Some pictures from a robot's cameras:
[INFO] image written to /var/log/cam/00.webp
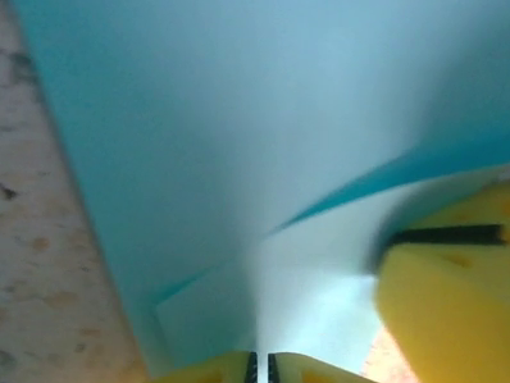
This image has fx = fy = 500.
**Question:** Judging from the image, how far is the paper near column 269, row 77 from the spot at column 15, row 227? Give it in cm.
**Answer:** 4.0

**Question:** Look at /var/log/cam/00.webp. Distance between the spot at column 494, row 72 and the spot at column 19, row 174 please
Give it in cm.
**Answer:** 9.0

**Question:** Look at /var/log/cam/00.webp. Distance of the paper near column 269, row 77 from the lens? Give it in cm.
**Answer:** 7.3

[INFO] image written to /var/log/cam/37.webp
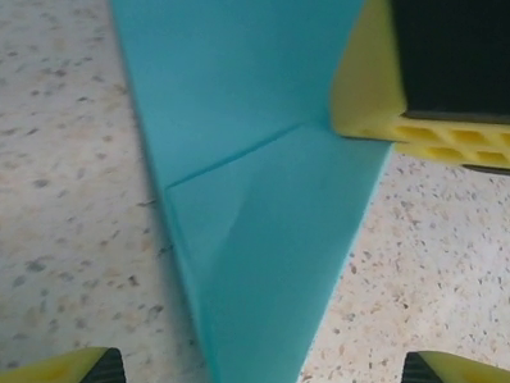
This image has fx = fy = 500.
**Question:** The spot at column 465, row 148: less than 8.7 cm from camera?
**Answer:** no

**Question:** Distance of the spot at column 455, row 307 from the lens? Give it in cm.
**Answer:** 21.2

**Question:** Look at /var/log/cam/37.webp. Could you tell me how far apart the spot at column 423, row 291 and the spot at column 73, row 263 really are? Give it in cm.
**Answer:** 13.9

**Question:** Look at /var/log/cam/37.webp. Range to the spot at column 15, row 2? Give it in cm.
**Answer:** 17.3

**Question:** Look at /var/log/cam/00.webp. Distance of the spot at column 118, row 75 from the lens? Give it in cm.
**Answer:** 6.1

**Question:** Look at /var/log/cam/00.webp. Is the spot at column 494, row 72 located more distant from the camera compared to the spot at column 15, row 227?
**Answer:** yes

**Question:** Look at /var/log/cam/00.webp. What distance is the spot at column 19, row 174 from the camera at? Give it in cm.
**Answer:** 6.1

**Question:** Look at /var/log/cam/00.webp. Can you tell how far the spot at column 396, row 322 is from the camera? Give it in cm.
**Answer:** 9.8

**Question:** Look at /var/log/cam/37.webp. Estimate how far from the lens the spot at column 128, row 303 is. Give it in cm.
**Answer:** 15.6

